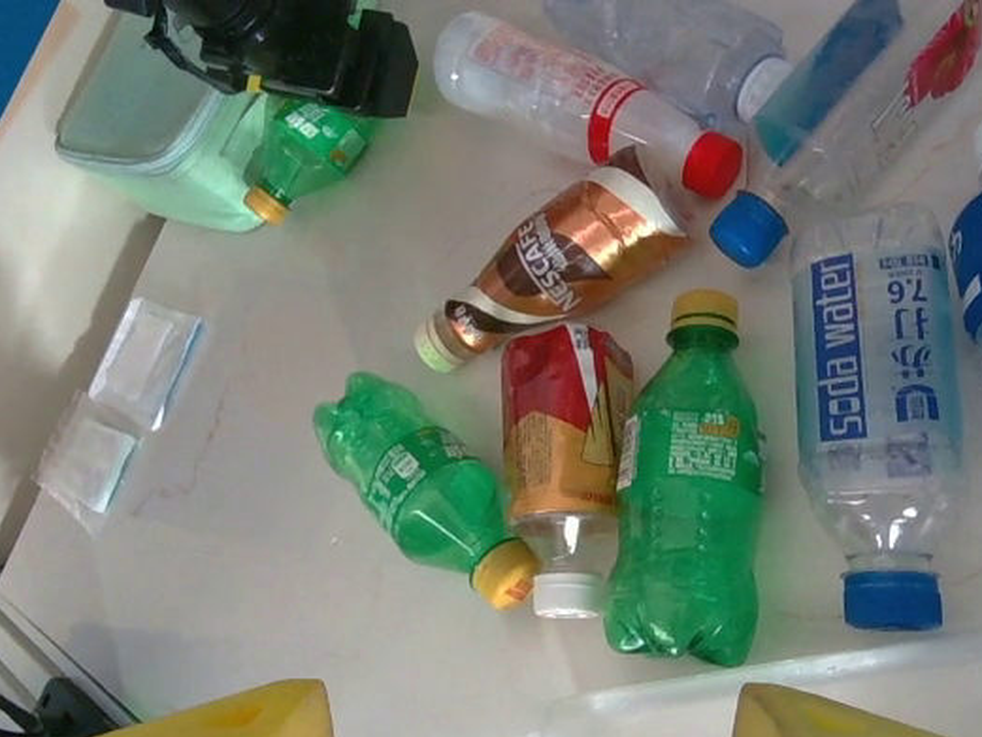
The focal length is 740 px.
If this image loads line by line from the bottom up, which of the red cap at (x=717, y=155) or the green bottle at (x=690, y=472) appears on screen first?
The green bottle
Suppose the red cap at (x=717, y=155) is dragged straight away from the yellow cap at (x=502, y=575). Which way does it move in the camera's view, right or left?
Right
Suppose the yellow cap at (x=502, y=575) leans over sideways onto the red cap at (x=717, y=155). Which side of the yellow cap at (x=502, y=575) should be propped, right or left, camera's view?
Right
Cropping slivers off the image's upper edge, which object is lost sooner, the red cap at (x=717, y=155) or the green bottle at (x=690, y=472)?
The red cap
